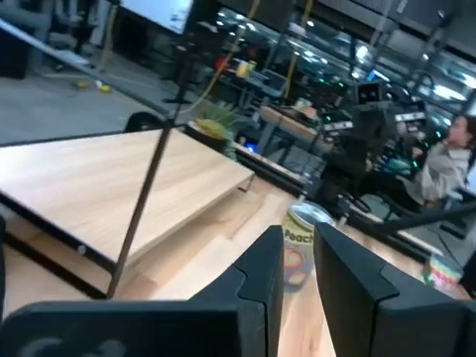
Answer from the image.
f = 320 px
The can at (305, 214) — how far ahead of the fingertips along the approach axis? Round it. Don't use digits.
Twenty-seven centimetres.

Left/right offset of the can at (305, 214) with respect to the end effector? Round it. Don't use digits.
Four centimetres to the right.

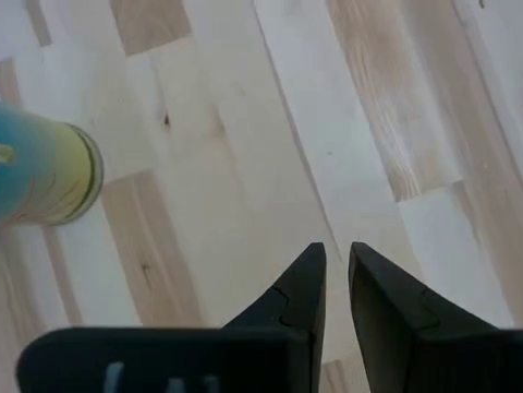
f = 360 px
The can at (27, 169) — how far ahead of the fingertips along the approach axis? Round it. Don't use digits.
Seven centimetres.

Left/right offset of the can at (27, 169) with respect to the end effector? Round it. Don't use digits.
Fourteen centimetres to the left.

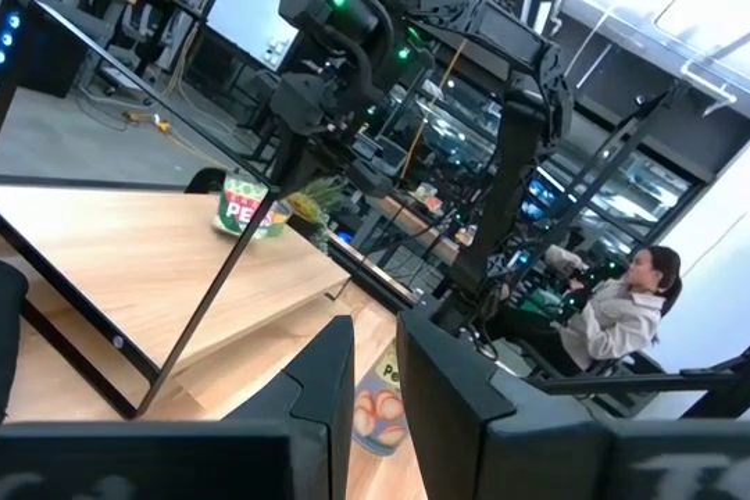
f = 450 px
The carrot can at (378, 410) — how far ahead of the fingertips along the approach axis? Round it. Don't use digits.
Twenty-four centimetres.

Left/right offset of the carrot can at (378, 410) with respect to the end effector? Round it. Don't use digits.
Three centimetres to the right.

